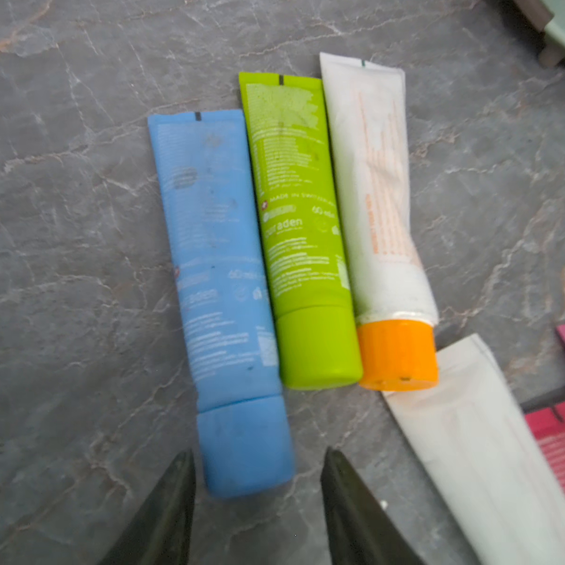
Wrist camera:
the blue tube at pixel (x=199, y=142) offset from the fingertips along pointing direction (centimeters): 9.1
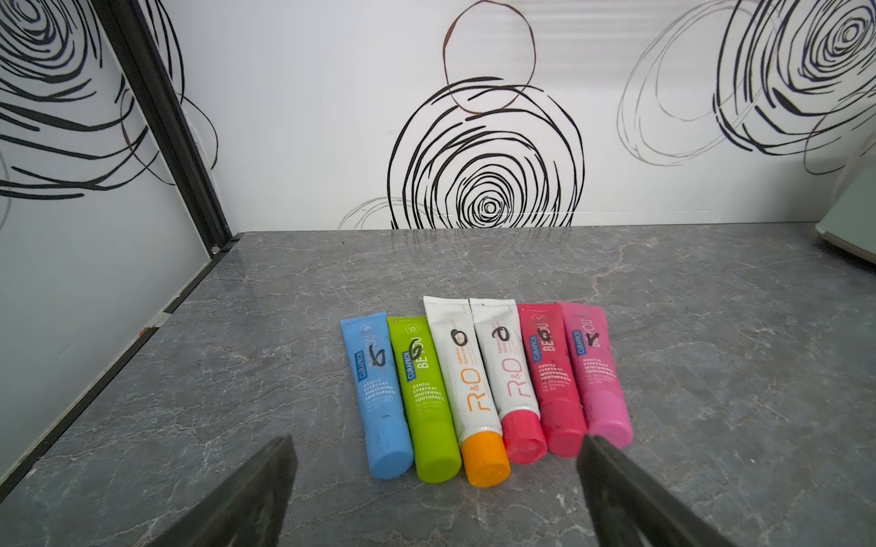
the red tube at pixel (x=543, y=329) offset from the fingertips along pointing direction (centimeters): 16.6
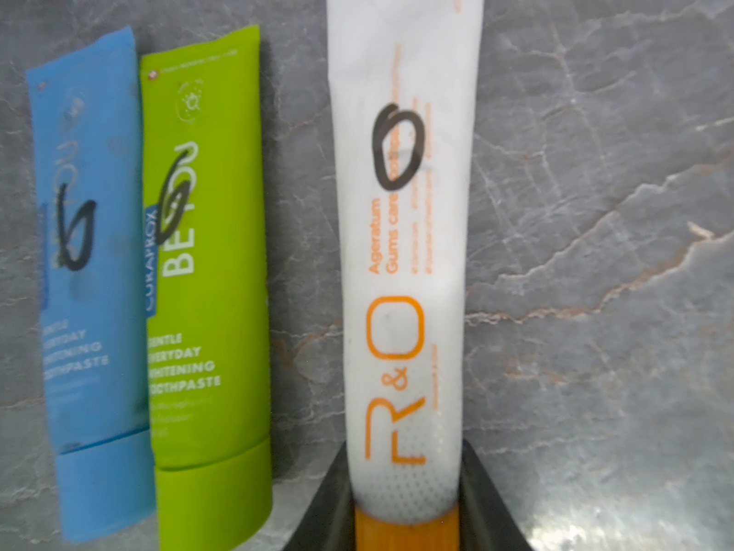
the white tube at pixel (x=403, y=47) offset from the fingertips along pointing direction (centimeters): 3.2
